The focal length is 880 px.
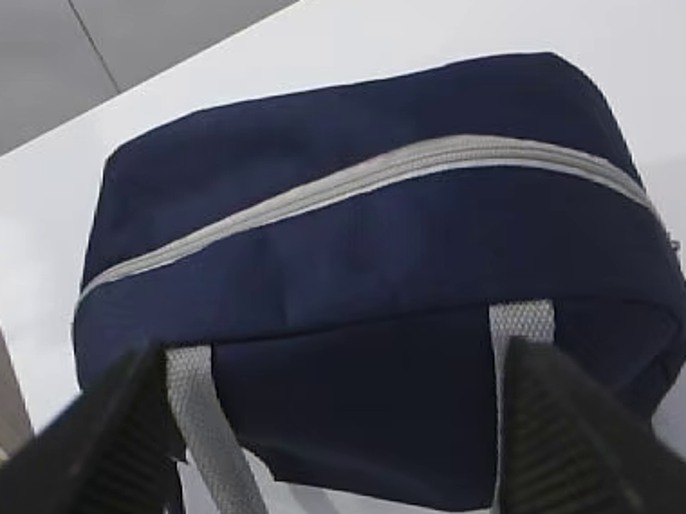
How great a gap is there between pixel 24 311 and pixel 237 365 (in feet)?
1.268

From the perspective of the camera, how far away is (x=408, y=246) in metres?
0.297

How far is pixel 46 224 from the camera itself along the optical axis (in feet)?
2.291

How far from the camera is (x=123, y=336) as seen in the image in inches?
12.38

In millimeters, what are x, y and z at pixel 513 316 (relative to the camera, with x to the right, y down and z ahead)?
(54, 19, 281)

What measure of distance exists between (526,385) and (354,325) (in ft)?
0.614

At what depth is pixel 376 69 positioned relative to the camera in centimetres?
73.5

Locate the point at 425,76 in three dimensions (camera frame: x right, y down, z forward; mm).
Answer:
(32, -71, 344)

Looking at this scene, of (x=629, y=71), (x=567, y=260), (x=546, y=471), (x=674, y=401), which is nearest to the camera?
(x=546, y=471)

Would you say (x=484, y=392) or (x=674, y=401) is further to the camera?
(x=674, y=401)

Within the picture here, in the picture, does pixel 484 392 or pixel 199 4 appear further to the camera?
pixel 199 4

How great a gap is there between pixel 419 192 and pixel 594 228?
0.196 feet

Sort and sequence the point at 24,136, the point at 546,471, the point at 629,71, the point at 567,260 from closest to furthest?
the point at 546,471 < the point at 567,260 < the point at 629,71 < the point at 24,136

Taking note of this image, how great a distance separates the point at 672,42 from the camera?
66.0 centimetres

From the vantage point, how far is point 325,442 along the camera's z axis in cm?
31.5

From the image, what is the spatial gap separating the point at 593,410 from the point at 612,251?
8.21 inches

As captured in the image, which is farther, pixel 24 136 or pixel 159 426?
pixel 24 136

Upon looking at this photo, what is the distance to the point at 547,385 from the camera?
10.2 cm

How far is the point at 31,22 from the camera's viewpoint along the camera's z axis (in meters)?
1.141

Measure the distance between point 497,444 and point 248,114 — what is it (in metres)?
0.159

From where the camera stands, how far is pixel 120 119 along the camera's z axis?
0.779 meters

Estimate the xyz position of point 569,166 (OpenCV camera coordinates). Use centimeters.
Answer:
(7.9, -3.2, 30.8)

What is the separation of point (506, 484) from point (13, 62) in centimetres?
117.1
